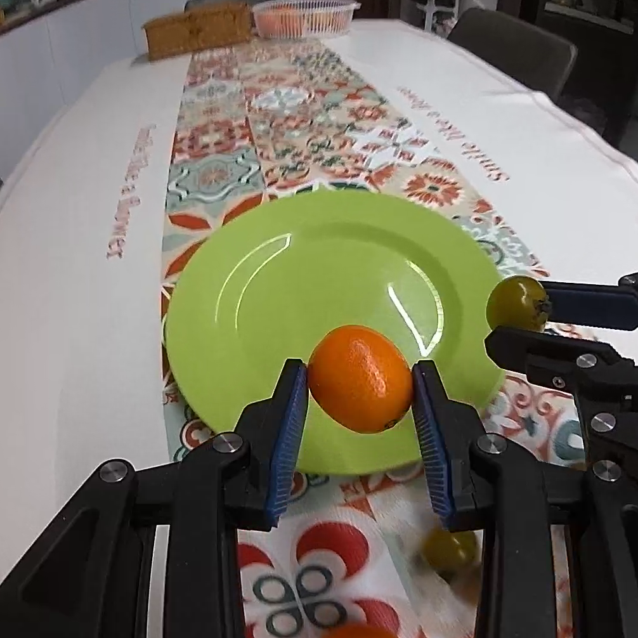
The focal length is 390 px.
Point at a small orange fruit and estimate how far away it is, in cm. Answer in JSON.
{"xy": [358, 374], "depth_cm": 10.7}
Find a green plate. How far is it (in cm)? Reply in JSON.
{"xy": [301, 266], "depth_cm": 27.5}
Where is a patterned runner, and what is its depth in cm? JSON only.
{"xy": [276, 120], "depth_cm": 45.8}
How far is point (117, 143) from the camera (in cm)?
43.5
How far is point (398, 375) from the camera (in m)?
0.112
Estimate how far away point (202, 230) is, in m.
0.309
